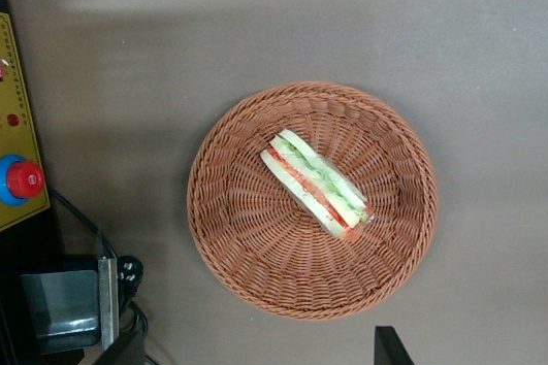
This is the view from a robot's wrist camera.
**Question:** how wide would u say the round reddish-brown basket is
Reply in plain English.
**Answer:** It measures about 290 mm.

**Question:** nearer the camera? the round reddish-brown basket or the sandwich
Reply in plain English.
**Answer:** Looks like the sandwich.

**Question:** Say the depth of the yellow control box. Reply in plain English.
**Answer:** The depth is 441 mm.

